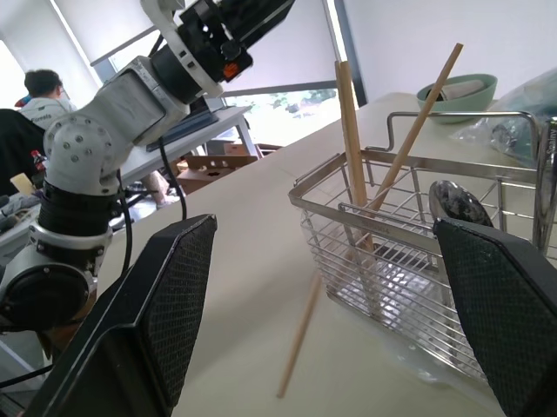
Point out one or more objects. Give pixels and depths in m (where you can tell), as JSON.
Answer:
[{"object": "person", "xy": [36, 89]}, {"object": "green bowl", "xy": [458, 88], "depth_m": 0.660}]

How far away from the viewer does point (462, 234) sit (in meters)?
0.09

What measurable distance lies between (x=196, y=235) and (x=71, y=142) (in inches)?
8.78

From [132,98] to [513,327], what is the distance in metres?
0.27

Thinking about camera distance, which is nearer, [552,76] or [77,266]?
[77,266]

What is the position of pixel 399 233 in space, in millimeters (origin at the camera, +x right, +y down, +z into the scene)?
(76, 15, 209)

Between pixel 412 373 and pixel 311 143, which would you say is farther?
pixel 311 143

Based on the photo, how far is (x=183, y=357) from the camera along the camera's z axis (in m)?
0.07

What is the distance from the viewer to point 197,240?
0.283 feet

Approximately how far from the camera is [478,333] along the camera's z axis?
78 mm

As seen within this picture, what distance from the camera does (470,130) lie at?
52.6 centimetres

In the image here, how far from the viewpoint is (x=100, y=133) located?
0.26 metres

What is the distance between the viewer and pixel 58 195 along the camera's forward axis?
270 millimetres

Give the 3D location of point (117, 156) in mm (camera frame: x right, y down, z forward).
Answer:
(-126, -42, 276)

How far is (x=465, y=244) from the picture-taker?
0.09 m

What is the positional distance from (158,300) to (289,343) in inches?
12.10

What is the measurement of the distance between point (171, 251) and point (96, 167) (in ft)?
0.77

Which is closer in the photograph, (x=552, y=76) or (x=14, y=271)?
(x=14, y=271)
